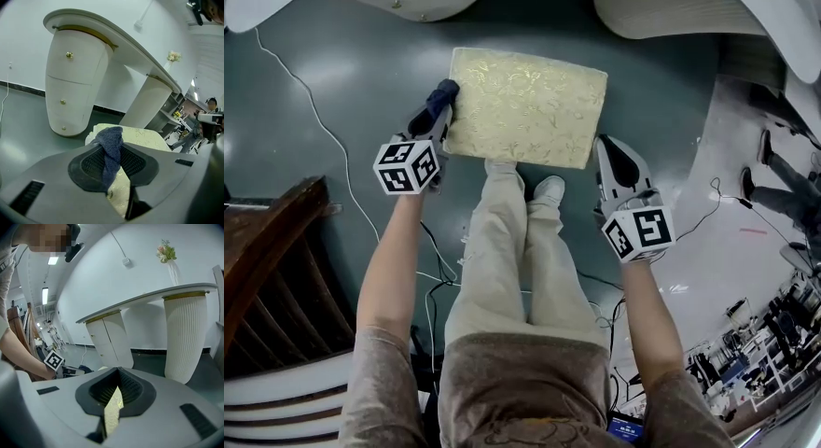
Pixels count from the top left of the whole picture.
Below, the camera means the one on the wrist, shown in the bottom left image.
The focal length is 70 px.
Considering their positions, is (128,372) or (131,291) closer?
(128,372)

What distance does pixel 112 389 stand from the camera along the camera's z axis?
3.48 inches

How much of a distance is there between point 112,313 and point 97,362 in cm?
106.3

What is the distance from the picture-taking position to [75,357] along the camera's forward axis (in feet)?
5.773

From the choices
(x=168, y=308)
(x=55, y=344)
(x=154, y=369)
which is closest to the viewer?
(x=168, y=308)

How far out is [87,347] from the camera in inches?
82.99

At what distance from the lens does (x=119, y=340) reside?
62.9 centimetres

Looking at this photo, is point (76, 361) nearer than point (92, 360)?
No

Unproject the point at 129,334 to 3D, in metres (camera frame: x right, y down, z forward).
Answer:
(0.269, -0.023, 0.986)

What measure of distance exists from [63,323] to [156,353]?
3.649 m

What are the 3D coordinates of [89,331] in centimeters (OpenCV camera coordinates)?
(-21.2, -3.9, 60.9)

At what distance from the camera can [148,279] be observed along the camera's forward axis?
547mm

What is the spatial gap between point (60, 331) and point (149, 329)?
183.57 inches

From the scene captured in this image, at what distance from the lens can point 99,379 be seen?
0.069 meters

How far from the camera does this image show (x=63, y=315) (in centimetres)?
239.4

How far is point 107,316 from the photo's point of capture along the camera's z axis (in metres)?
0.534

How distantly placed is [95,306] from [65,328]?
2549 mm

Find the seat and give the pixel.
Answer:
(114,407)
